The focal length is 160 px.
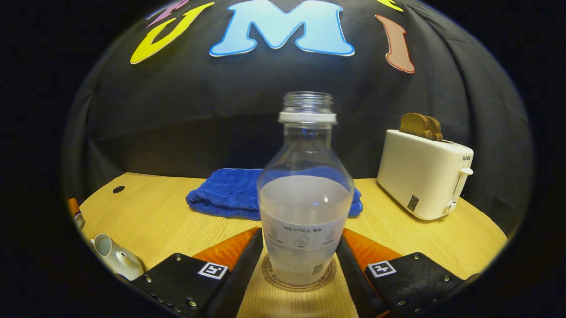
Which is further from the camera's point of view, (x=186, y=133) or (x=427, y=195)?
(x=186, y=133)

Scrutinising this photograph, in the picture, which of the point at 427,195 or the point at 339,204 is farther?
the point at 427,195

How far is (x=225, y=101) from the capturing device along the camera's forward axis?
0.322 metres

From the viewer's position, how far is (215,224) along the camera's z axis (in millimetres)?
223

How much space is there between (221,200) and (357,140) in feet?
1.136

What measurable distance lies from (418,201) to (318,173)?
0.259 m

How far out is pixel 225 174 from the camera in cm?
34.7

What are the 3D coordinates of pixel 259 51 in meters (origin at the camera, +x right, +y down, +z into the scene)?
(-0.063, -0.285, 0.281)

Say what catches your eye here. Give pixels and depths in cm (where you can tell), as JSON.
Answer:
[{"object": "white teapot", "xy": [115, 257]}, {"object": "toaster", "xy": [426, 176], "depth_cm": 18.0}, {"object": "coaster", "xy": [299, 283]}, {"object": "water bottle", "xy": [302, 198]}, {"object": "blue towel", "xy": [226, 193], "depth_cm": 25.9}]

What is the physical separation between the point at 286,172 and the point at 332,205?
31 millimetres

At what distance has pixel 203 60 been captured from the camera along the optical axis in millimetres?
280

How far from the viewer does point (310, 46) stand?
0.280 m

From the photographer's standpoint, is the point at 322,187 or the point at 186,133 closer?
the point at 322,187

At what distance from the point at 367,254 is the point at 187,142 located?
43.5cm

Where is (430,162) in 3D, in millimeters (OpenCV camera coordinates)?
(237, 4, 171)

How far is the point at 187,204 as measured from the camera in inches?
10.66

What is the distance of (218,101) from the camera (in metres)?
0.321

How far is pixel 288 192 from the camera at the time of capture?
7.6cm
